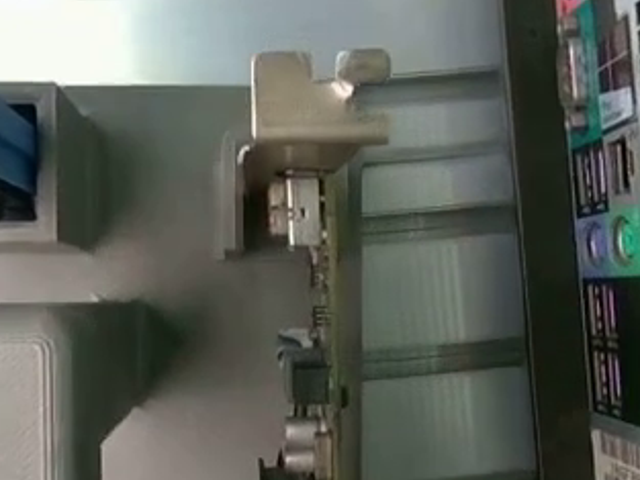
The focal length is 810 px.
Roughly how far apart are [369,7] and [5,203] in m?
0.121

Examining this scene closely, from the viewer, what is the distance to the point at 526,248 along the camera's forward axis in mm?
226

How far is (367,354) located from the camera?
23.8 centimetres

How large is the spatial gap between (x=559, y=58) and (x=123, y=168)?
0.401 ft

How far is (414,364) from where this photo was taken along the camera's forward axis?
238 mm

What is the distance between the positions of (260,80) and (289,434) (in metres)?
0.079

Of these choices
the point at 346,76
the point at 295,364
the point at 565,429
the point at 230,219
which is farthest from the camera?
the point at 565,429

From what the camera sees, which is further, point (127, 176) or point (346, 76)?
point (127, 176)

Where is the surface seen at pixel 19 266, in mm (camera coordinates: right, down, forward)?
(-86, 7, 224)

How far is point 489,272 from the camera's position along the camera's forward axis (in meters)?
0.241

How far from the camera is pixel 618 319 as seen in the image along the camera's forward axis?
20.6 cm

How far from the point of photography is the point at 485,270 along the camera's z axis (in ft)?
0.791

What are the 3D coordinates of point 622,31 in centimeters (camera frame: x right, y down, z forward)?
(6.9, -4.8, 19.6)

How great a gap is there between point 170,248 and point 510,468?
119mm

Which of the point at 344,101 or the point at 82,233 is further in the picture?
the point at 82,233

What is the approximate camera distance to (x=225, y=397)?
227 mm

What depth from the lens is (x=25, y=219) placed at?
19.0 cm

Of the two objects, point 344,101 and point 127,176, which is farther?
point 127,176

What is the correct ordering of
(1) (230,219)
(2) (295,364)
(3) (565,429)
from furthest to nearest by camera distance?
(3) (565,429), (1) (230,219), (2) (295,364)

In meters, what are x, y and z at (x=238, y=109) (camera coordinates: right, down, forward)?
(-0.024, -0.037, 0.233)

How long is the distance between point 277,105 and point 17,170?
8.9 cm

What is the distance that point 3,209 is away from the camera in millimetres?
184

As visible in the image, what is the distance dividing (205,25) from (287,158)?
0.122m
